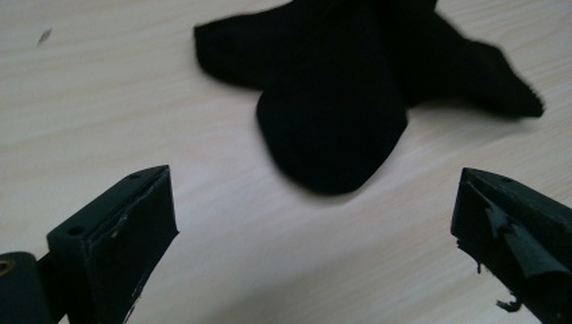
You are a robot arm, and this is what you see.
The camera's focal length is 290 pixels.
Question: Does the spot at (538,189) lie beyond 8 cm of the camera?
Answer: yes

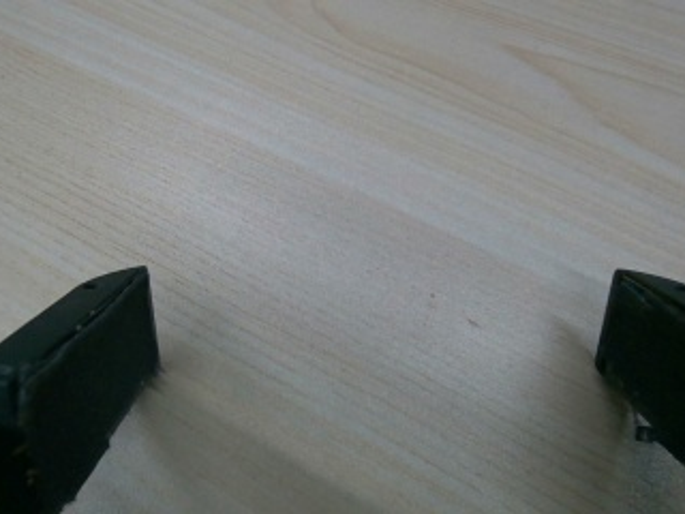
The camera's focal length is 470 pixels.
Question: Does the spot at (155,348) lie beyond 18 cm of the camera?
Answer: no

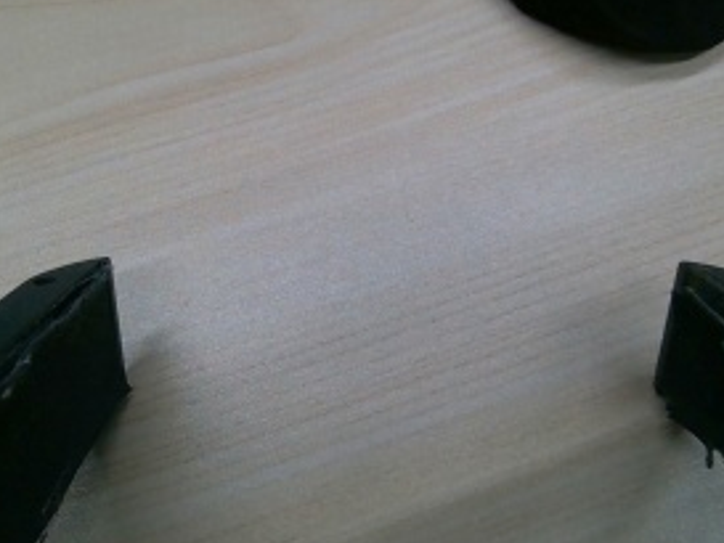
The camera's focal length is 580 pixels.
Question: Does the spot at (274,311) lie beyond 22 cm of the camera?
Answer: no

